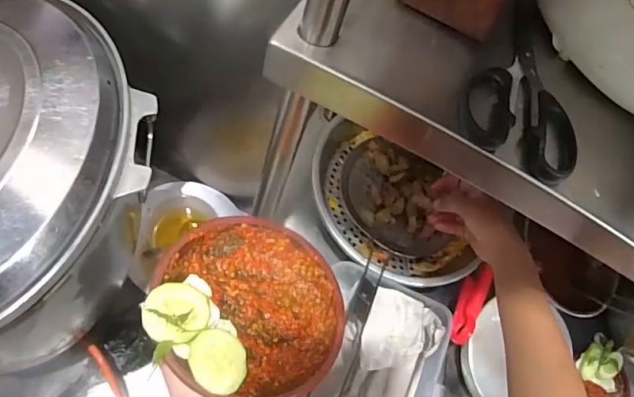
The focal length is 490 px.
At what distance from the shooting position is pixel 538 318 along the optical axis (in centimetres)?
43.6

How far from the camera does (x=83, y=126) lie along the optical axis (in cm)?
45.1

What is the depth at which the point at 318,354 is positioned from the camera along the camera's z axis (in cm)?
40.6

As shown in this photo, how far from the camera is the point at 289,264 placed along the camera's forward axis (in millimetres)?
443

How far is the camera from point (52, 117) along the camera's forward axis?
0.445 metres

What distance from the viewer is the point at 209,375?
1.124ft

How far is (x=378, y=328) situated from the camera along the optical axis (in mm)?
531

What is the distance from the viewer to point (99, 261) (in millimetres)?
614

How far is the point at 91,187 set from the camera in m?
0.447
